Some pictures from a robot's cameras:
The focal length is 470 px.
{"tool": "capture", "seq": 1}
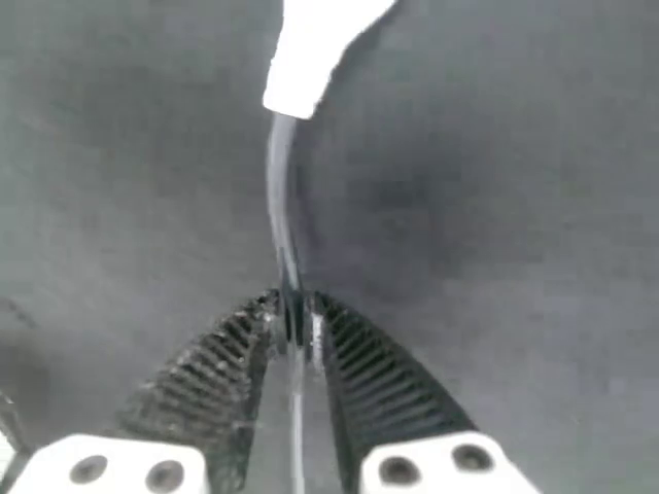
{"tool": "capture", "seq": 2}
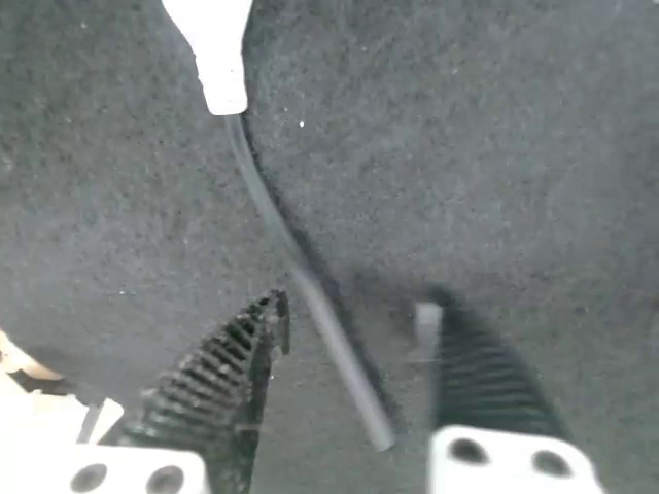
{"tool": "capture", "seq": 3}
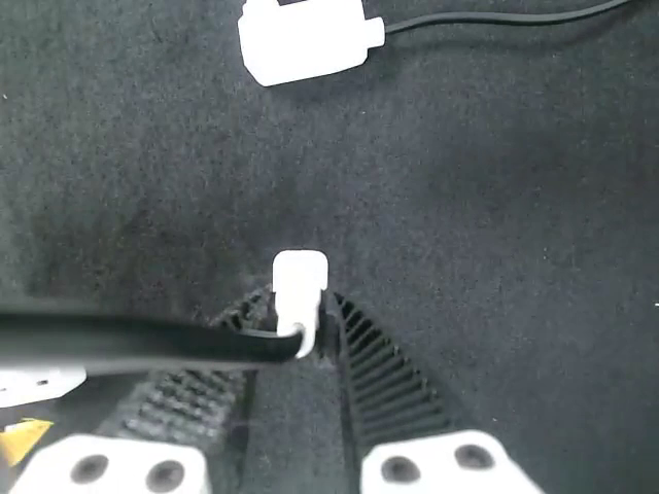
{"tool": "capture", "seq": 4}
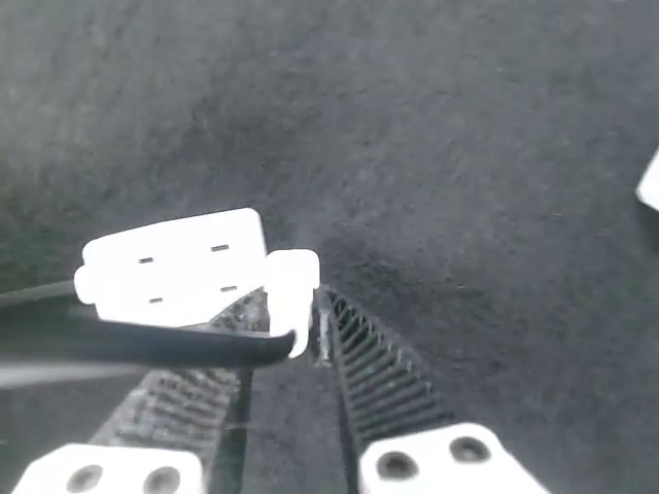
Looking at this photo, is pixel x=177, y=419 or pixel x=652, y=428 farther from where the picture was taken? pixel x=652, y=428
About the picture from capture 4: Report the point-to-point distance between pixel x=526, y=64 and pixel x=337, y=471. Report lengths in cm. 14.4 cm
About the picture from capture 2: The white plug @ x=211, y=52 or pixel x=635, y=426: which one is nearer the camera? the white plug @ x=211, y=52
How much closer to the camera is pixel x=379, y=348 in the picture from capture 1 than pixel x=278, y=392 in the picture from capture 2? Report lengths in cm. 7.0 cm
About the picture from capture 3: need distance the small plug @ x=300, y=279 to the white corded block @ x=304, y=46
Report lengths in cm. 10.5 cm
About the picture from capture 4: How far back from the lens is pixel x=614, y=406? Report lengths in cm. 15.4 cm
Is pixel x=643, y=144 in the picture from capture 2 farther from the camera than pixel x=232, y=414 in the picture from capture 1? yes
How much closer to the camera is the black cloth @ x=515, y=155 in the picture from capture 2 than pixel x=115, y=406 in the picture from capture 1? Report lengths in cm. 8.5 cm
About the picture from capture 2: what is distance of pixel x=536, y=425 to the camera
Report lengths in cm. 8.2 cm
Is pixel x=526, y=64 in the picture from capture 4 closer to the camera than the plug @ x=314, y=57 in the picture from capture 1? no
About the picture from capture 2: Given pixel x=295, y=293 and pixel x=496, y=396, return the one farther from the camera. pixel x=295, y=293
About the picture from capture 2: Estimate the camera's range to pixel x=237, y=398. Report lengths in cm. 9.1 cm
